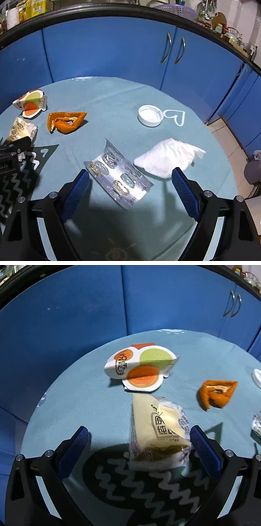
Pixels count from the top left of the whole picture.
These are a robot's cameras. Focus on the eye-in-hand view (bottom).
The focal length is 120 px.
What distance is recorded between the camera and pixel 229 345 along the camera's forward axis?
19.0cm

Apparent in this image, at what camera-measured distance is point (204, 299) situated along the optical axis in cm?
19.4

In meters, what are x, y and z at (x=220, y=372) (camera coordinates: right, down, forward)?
(0.138, -0.035, 0.152)

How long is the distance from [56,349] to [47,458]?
18.3 centimetres

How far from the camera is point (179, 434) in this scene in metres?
0.098

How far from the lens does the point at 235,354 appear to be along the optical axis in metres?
0.173

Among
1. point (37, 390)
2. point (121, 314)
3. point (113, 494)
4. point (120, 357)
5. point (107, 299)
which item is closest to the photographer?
point (113, 494)

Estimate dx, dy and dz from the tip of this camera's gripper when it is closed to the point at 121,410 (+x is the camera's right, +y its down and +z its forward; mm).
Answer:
(-19, -17, 5)

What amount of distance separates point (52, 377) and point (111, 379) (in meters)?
0.149

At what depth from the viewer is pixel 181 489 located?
0.086 metres

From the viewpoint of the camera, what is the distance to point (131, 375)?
139mm

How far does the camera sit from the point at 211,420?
11.8 centimetres

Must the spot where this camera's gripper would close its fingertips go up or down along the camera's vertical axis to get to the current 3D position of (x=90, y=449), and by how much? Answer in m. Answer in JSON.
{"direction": "down", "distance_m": 0.022}

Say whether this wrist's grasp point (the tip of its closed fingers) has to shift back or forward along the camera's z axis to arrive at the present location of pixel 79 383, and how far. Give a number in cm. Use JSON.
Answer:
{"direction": "forward", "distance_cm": 3.2}

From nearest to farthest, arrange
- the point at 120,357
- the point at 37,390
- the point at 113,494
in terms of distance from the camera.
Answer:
the point at 113,494
the point at 120,357
the point at 37,390

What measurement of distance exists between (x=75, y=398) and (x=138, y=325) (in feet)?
0.577

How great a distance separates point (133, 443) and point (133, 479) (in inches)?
1.50

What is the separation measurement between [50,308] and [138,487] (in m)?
0.245

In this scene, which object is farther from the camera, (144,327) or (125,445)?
(144,327)

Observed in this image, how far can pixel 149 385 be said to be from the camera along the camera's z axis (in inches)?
5.52

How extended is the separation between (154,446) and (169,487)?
51mm

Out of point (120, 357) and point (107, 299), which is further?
point (107, 299)

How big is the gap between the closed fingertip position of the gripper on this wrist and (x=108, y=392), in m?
0.056

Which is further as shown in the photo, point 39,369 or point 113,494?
point 39,369

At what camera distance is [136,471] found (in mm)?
102

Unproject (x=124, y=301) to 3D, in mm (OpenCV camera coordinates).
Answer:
(-13, -157, 166)

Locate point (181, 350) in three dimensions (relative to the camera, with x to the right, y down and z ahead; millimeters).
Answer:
(81, -72, 180)
